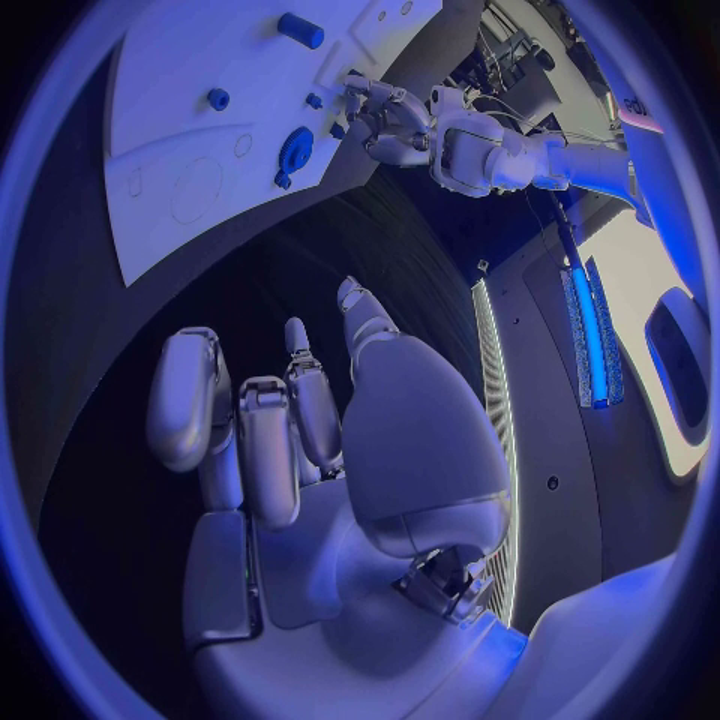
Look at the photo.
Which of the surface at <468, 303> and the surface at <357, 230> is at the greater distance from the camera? surface at <468, 303>
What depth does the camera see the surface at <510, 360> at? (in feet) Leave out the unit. 5.0
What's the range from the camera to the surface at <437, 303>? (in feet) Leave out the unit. 5.4
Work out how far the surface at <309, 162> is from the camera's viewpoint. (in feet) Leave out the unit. 1.0
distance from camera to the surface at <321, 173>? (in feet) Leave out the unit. 1.2
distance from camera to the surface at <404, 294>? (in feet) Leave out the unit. 4.3
